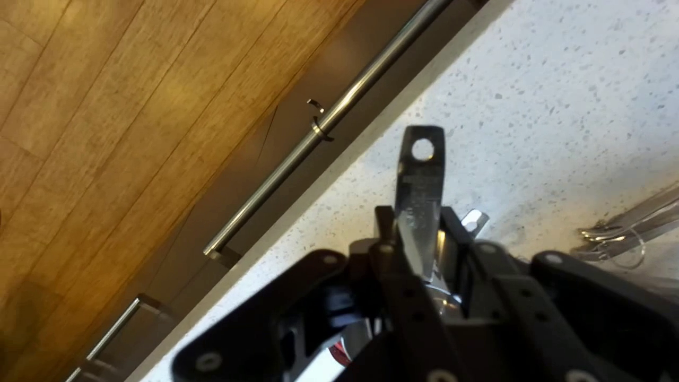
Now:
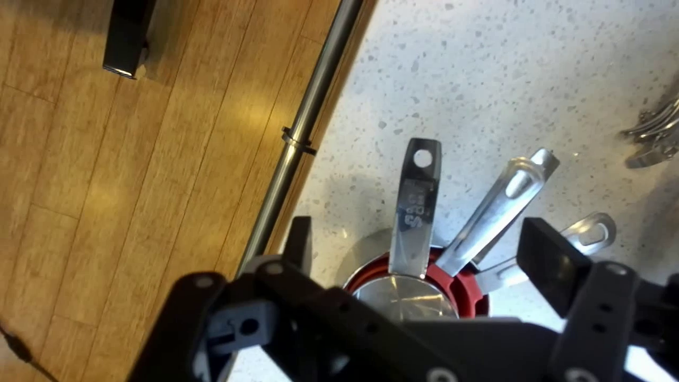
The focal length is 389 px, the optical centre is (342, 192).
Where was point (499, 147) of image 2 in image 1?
[487, 213]
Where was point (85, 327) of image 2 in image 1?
[32, 157]
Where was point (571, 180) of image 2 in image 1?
[526, 251]
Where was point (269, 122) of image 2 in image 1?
[275, 19]
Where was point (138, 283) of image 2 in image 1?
[96, 133]
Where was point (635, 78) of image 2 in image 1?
[608, 197]
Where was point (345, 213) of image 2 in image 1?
[347, 223]
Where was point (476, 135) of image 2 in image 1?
[473, 199]
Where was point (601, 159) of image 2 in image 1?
[554, 244]
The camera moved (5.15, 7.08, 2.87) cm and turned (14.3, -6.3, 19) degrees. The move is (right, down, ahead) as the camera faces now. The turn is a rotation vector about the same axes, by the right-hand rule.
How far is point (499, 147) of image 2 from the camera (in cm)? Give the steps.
In image 1: (487, 213)
Lens distortion: small
Without the rotation = (487, 213) rotated by (-14.3, 6.3, -19) degrees = (558, 254)
Disparity in y = 254 − 147 = 107 px
Pixels from centre = 254 − 192 = 62 px
Depth = (focal length × move down − pixels from centre × move ahead) ÷ disparity = (389 × 7.08 − 62 × 2.87) ÷ 107 = (2754.12 − 177.94) ÷ 107 = 2576.18 ÷ 107 = 24.1 cm
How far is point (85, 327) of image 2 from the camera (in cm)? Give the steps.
In image 1: (32, 157)
Lens distortion: small
Without the rotation = (32, 157) rotated by (-14.3, 6.3, -19) degrees = (106, 345)
Disparity in x = 106 − 85 = 21 px
Pixels from centre = 106 − 342 = -236 px
Depth = (focal length × move right − pixels from centre × move ahead) ÷ disparity = (389 × 5.15 − (-236) × 2.87) ÷ 21 = (2003.35 − (-677.32)) ÷ 21 = 2680.67 ÷ 21 = 127.7 cm
